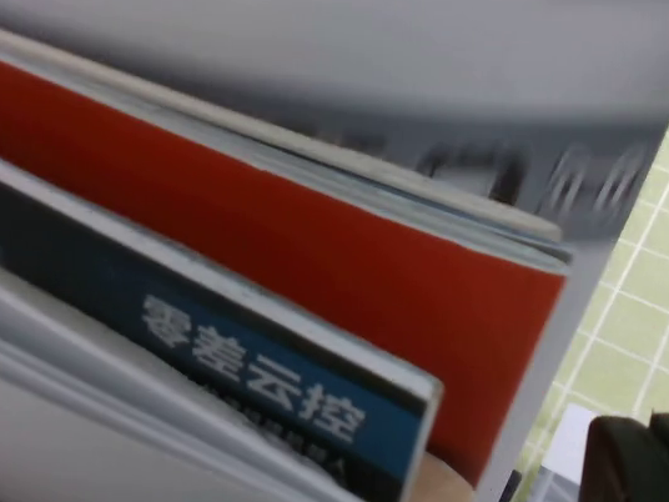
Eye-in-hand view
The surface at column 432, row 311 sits 14cm from the camera.
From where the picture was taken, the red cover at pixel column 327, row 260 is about 15cm away.
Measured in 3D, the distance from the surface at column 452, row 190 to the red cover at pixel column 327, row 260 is 3cm.
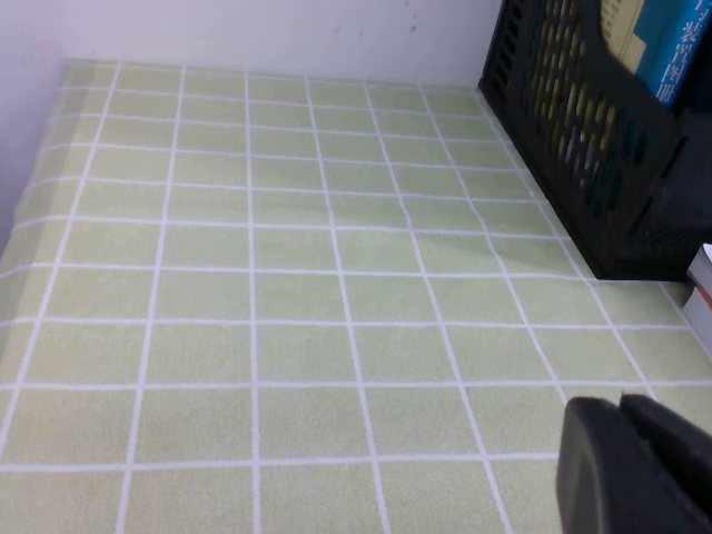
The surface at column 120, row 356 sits 30cm from the camera.
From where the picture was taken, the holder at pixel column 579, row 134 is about 42cm away.
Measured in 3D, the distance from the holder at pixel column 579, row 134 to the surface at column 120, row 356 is 30cm.
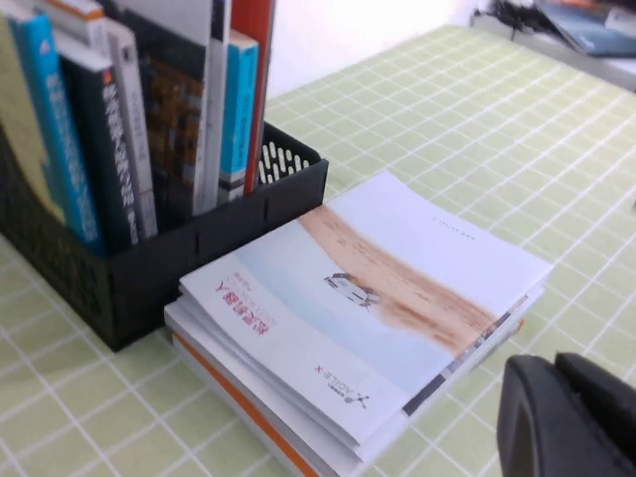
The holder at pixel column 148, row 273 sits 47cm from the camera.
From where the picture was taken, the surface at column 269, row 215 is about 56cm away.
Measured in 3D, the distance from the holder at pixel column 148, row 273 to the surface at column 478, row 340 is 27cm.
